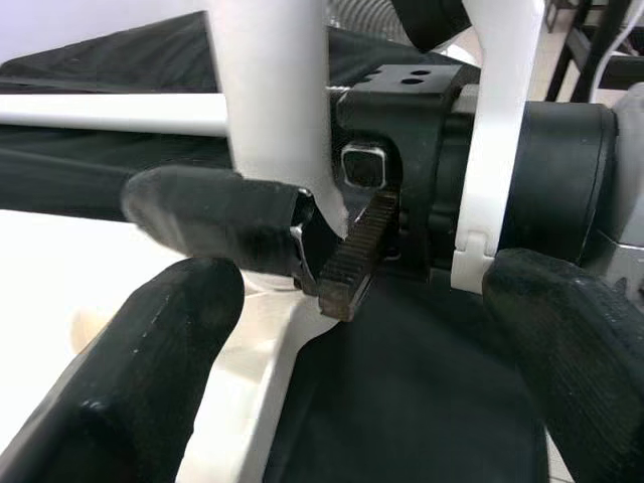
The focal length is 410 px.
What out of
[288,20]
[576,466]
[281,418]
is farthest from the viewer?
[281,418]

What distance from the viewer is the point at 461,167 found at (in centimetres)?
9.6

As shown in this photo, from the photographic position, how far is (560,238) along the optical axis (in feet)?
0.321

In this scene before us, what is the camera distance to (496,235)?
93mm

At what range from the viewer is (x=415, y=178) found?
10.0cm

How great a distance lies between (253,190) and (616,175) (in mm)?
82

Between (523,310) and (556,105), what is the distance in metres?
0.057

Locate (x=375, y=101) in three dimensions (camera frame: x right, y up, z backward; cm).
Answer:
(1.3, 3.5, -10.0)

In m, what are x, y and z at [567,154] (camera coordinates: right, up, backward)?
(0.057, 0.021, -0.094)

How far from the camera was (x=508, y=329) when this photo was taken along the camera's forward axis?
87mm

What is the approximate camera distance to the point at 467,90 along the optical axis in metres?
0.100

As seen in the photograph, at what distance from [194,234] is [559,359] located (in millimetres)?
79

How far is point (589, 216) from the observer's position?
9.3 cm

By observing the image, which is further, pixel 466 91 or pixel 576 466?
pixel 466 91

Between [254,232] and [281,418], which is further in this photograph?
[281,418]

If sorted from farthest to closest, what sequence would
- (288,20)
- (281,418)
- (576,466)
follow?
1. (281,418)
2. (288,20)
3. (576,466)

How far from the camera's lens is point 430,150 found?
0.315 feet

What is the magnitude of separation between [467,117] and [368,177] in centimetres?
2.8

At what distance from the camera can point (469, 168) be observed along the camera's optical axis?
8.9cm

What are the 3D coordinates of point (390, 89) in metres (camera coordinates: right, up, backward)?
(0.017, 0.039, -0.102)

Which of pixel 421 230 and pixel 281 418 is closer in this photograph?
pixel 421 230

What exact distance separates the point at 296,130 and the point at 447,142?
0.126ft
